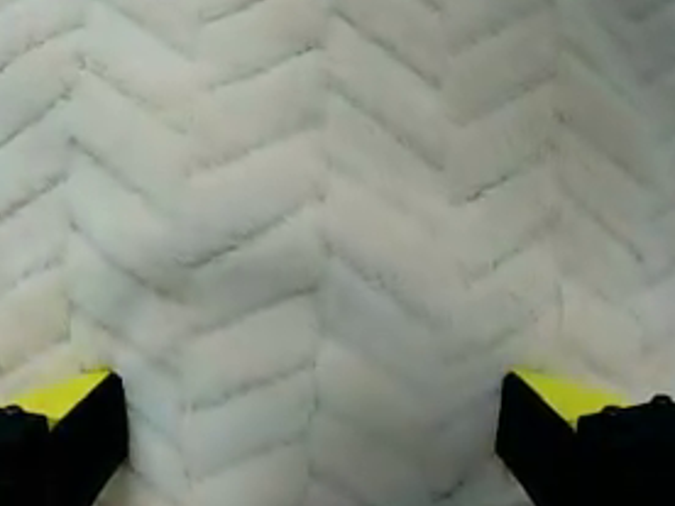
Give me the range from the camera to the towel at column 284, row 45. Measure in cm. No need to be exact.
9 cm
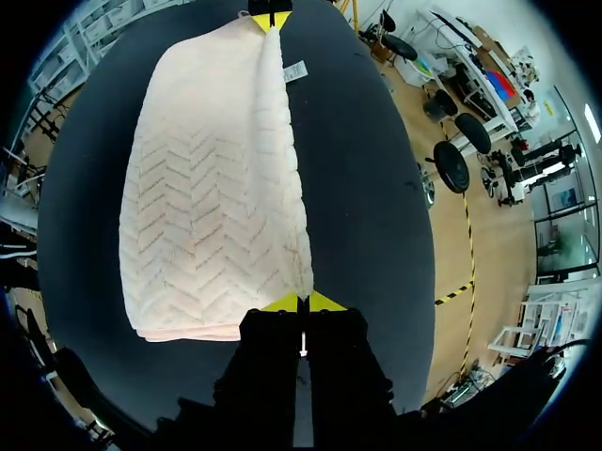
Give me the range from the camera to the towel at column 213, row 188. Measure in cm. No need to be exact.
17 cm
